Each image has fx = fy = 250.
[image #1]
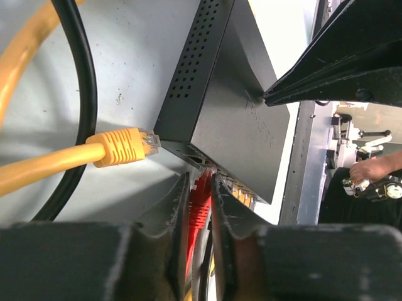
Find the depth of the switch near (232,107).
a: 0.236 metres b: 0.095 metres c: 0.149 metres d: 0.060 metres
c
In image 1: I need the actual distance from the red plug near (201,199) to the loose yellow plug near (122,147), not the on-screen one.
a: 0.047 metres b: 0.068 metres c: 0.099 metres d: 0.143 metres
b
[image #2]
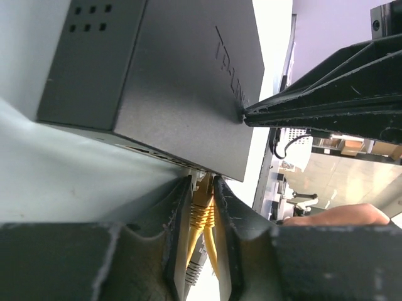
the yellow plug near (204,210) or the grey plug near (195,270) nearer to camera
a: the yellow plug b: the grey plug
a
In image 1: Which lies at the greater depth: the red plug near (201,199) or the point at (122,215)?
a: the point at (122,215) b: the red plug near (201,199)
b
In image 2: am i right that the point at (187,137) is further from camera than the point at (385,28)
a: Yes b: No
b
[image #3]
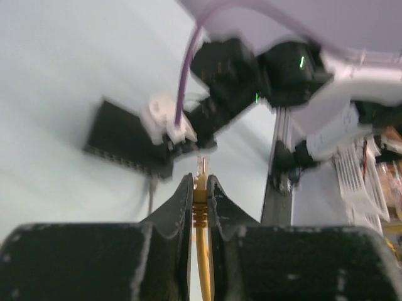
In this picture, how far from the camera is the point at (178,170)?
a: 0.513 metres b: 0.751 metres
a
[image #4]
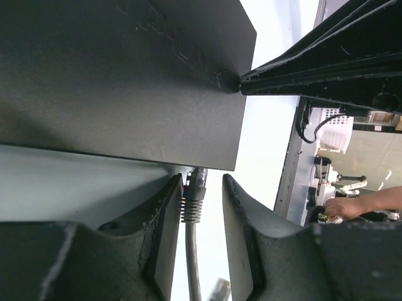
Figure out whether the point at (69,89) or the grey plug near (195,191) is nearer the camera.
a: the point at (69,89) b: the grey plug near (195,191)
a
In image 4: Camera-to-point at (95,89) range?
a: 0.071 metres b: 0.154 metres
a
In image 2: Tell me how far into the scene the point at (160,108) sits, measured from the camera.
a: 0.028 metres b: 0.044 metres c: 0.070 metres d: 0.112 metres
c
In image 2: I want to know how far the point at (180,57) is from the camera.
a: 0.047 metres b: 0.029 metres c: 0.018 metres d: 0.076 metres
d
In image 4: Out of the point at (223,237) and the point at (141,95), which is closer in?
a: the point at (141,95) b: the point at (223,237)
a
